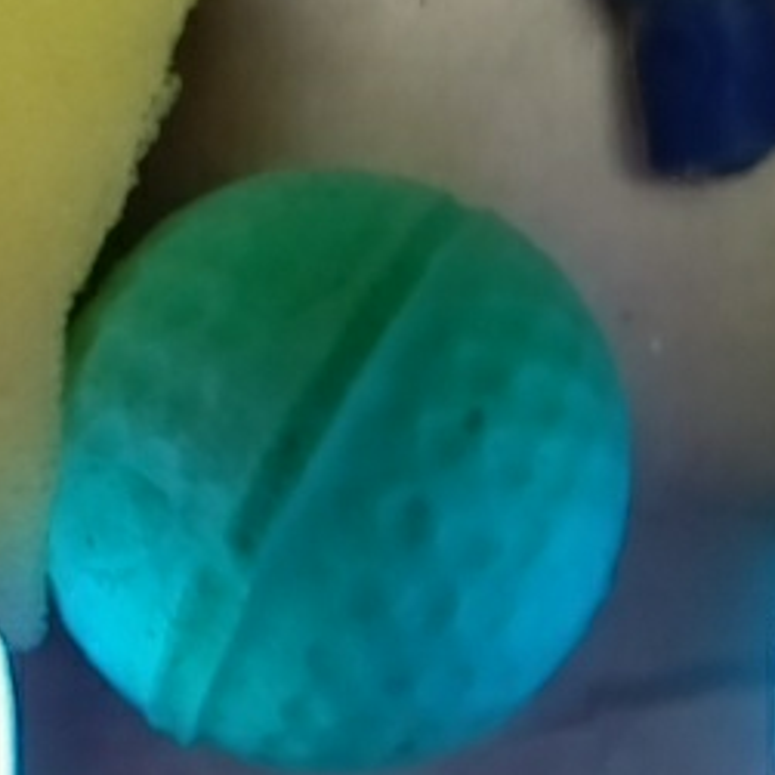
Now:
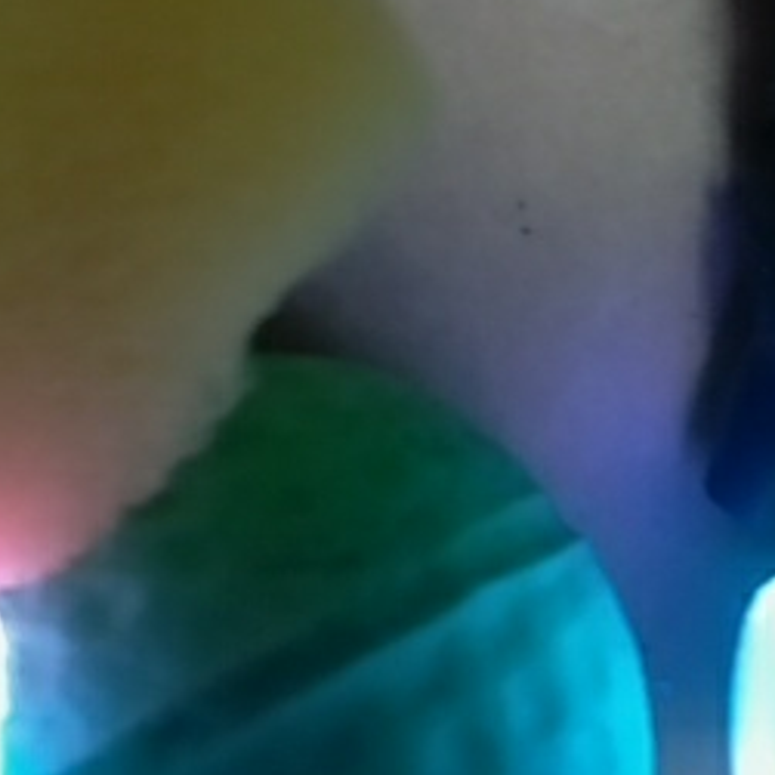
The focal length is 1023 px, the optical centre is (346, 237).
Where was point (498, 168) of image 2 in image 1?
out of view
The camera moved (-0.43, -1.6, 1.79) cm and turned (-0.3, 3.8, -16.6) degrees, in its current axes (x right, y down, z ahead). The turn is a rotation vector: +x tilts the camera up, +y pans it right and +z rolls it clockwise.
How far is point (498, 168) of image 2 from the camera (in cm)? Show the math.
Match in image 1: out of view, so can't triangulate
Estimated depth ≈ 5.5 cm
